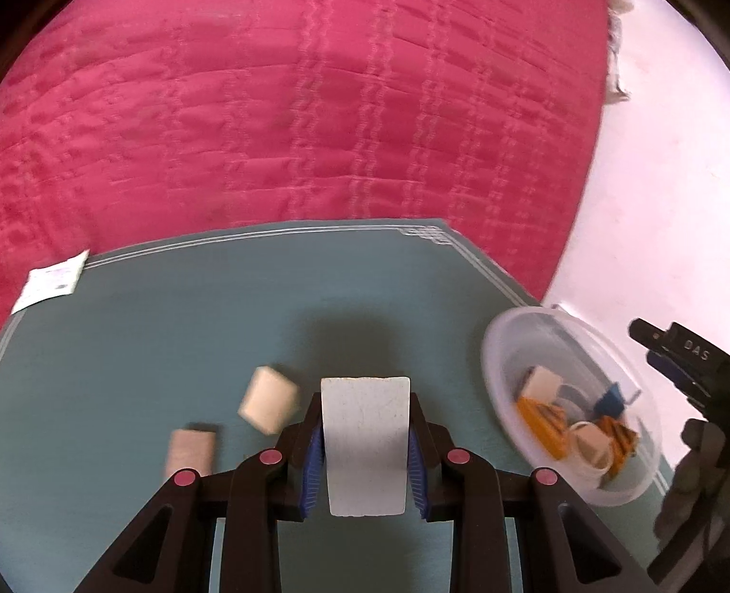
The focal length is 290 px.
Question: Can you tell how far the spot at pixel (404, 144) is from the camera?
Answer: Approximately 0.445 m.

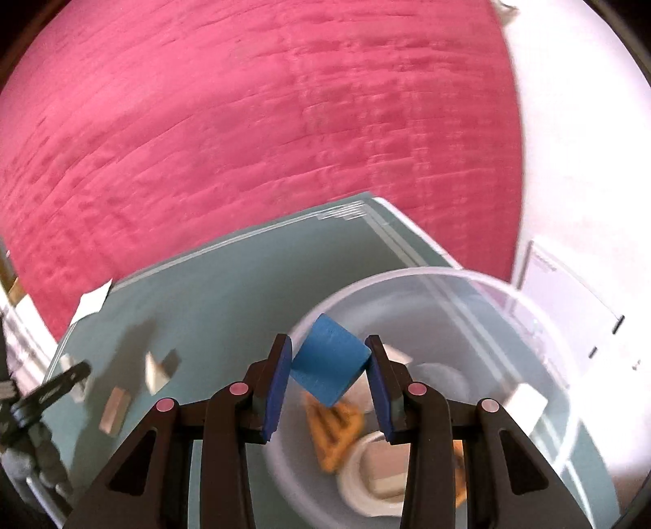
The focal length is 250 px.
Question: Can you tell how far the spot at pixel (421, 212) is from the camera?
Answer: Approximately 0.523 m.

